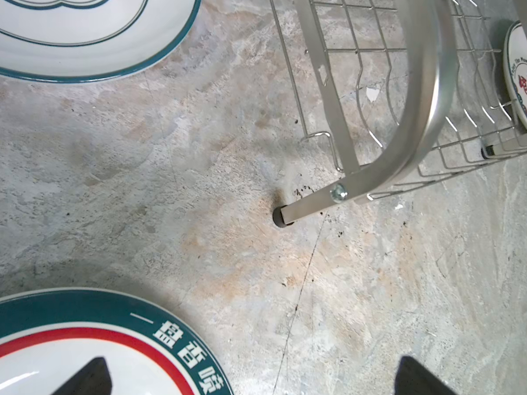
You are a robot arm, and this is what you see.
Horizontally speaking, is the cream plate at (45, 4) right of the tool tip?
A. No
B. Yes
A.

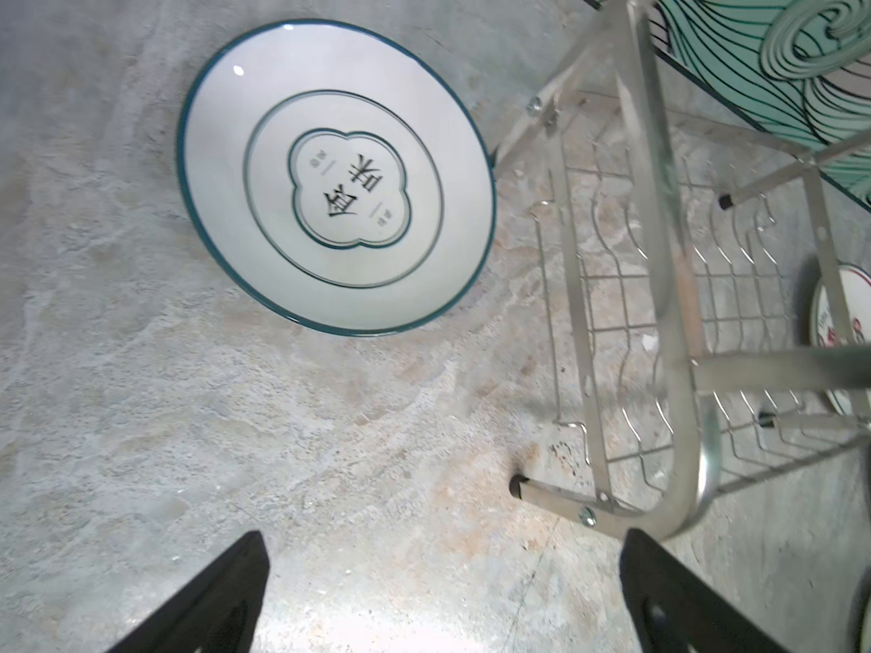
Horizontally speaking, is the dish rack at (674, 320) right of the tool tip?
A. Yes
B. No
A.

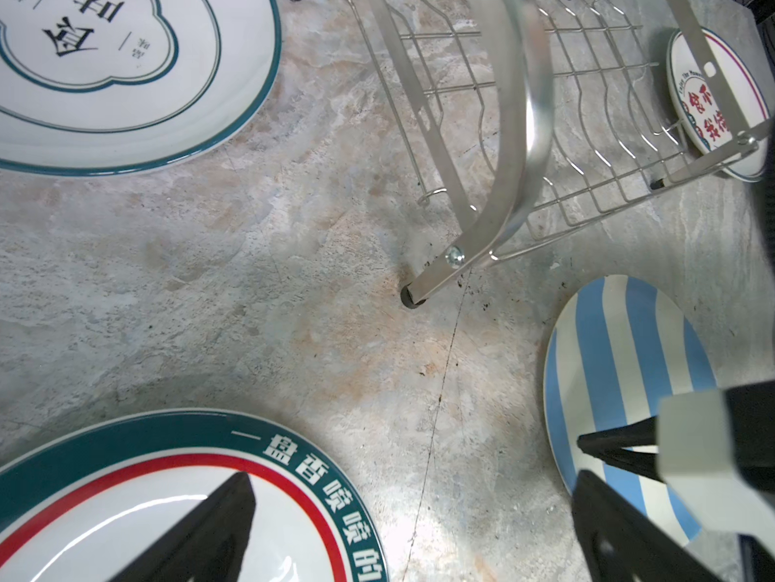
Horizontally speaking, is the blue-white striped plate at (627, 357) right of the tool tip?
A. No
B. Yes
B.

